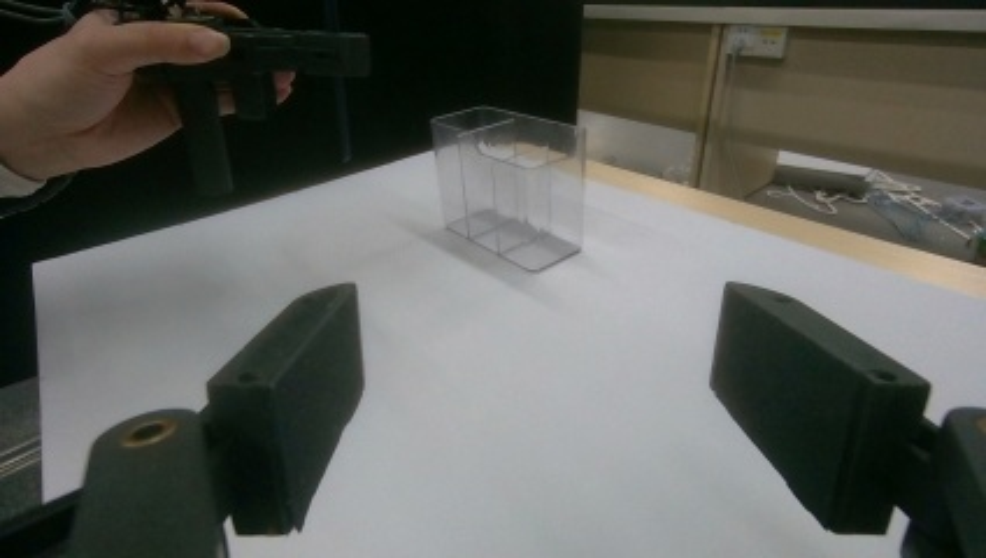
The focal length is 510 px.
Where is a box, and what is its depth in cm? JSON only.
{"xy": [487, 163], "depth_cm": 39.0}
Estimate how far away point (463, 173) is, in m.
0.418
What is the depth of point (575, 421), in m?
0.272
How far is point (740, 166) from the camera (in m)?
2.020
